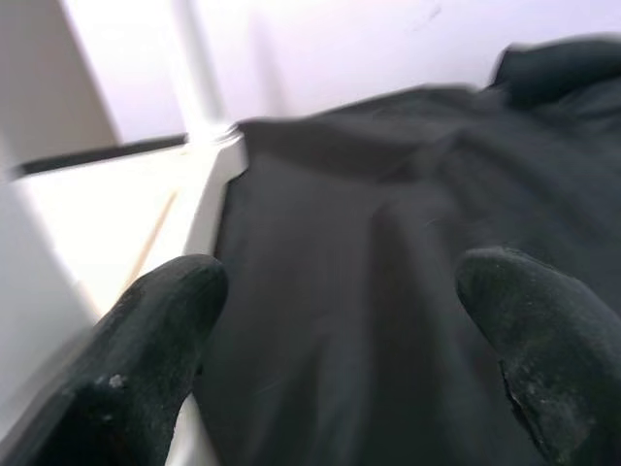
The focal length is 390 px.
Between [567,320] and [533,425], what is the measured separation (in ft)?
0.064

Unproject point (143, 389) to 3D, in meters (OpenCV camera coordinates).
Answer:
(-0.027, 0.026, 0.064)

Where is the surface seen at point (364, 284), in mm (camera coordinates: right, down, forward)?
(31, 32, 229)

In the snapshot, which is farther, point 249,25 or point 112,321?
point 249,25

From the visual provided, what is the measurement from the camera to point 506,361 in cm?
7.9

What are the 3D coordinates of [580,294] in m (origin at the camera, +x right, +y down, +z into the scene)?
(0.048, 0.011, 0.070)

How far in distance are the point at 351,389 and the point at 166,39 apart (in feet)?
1.101

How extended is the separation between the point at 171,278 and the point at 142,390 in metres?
0.023

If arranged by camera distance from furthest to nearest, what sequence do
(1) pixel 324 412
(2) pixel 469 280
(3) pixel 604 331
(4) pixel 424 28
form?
(4) pixel 424 28 > (1) pixel 324 412 > (2) pixel 469 280 > (3) pixel 604 331

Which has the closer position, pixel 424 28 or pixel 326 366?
pixel 326 366

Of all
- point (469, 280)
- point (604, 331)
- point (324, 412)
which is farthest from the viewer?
point (324, 412)

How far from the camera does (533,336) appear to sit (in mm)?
73

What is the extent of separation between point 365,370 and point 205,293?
113 millimetres

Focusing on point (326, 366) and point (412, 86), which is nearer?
point (326, 366)

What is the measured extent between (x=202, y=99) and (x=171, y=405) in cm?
36.8

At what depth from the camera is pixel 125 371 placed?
6.2 centimetres

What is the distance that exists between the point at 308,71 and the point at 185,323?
21.66 inches

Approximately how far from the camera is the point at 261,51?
22.00 inches

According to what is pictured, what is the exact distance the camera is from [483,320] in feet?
0.289

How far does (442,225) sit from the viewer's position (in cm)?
27.1

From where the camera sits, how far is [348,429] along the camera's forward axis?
15.0 cm

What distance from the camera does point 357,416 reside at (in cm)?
15.4

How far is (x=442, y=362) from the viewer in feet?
0.549
